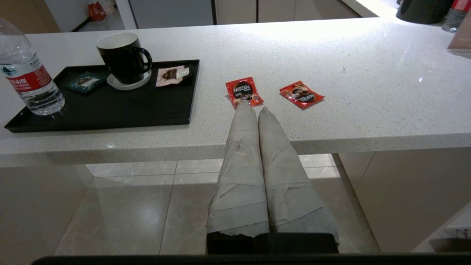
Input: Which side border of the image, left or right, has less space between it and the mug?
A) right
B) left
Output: B) left
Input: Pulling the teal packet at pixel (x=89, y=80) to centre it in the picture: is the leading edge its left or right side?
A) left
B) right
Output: B) right
